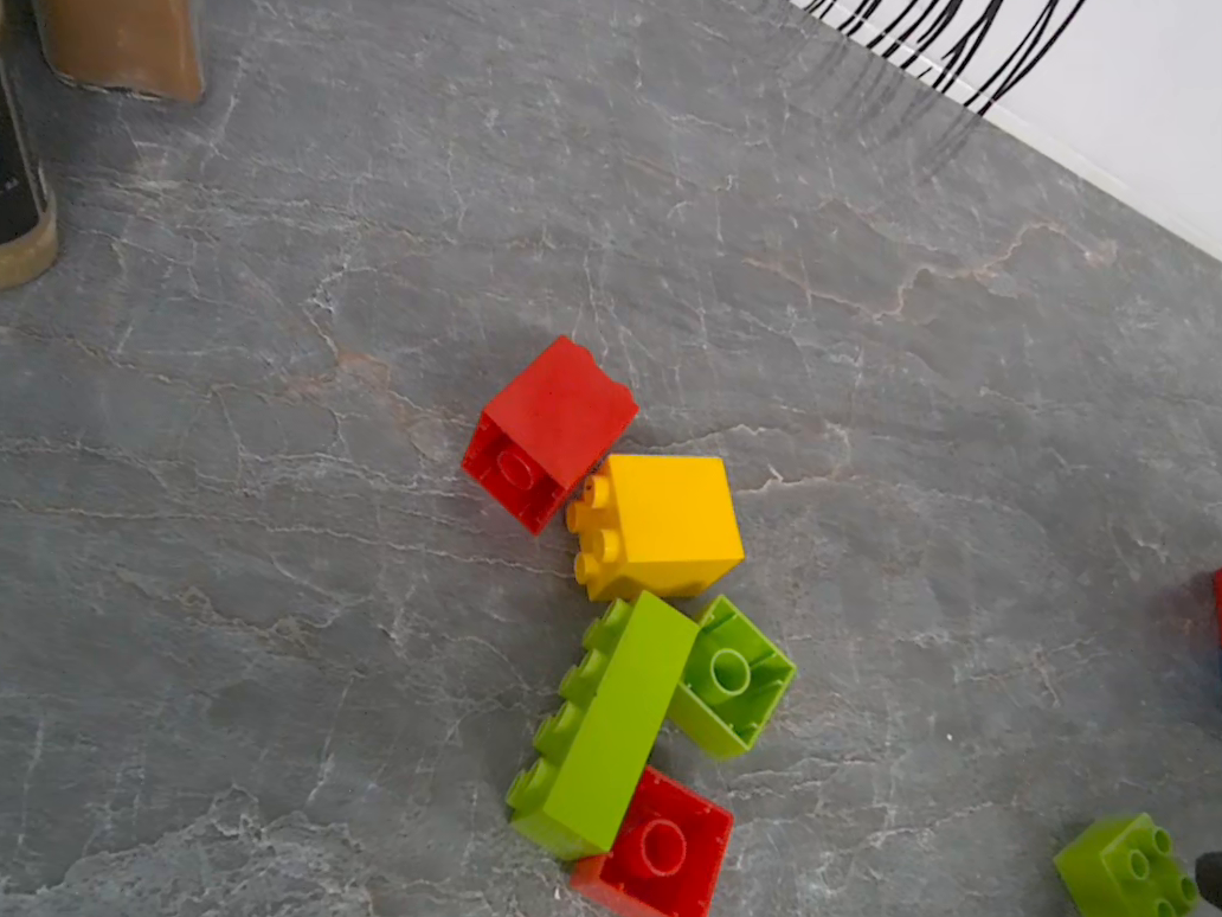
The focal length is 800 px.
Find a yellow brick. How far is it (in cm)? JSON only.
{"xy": [653, 513], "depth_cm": 23.0}
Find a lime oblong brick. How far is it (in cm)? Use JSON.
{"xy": [1134, 892], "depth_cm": 26.5}
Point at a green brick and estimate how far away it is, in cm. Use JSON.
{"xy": [574, 789], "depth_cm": 19.4}
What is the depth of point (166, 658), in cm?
19.8
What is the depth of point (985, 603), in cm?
31.2
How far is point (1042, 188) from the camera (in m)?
0.435
